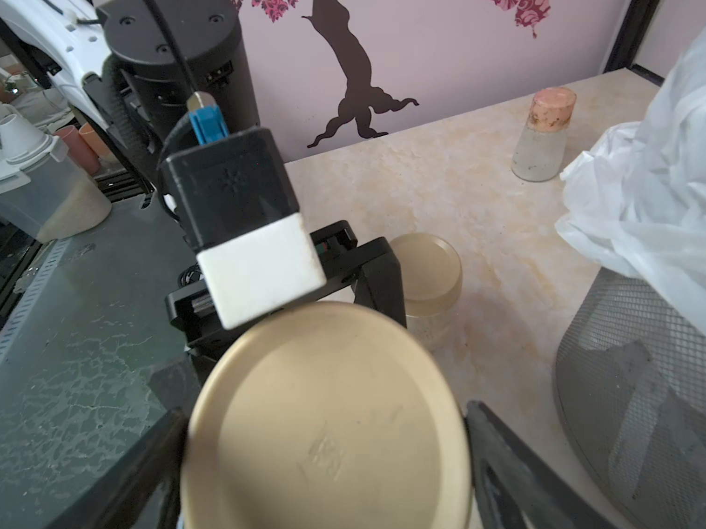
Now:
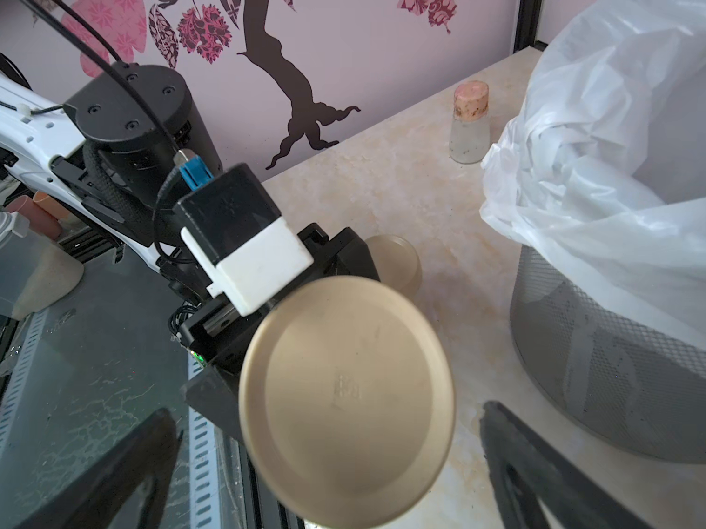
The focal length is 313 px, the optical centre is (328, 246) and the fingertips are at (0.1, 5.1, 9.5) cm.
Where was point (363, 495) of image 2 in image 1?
out of view
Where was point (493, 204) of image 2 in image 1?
[581, 218]
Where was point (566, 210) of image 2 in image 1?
out of view
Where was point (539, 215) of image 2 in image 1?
[666, 234]
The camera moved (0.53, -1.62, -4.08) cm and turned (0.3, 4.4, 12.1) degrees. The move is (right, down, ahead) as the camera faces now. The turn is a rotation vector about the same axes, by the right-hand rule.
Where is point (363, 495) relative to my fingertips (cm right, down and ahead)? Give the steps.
Same point in image 1: out of view, so can't triangulate
Depth by eye ≈ 10.5 cm
Right of the camera ≈ 1.2 cm
Down from the camera ≈ 7.8 cm
From the fingertips = (right, down, depth) - fingertips = (1.2, 7.8, 10.5) - (0.1, 5.1, 9.5) = (1.1, 2.7, 1.0) cm
If I closed now, would that point be between the fingertips? no
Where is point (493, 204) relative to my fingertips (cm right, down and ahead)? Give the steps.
Same point in image 1: (581, 218)
Lens distortion: small
With the camera's turn undone = (581, 218) rotated by (-0.3, -4.4, -12.1) degrees = (533, 174)
Shift in x = 533 - 493 = 40 px
Pixels from centre = 533 - 328 = 205 px
Depth = (focal length × move right - pixels from centre × move ahead) / shift = (313 × 0.53 - 205 × (-4.08)) / 40 = (165.89 - (-836.4)) / 40 = 1002.29 / 40 = 25.1 cm
Right of the camera ≈ 13.3 cm
Down from the camera ≈ -3.1 cm
From the fingertips = (right, down, depth) - fingertips = (13.3, -3.1, 25.1) - (0.1, 5.1, 9.5) = (13.2, -8.2, 15.6) cm
If I closed now, would that point be between the fingertips? no
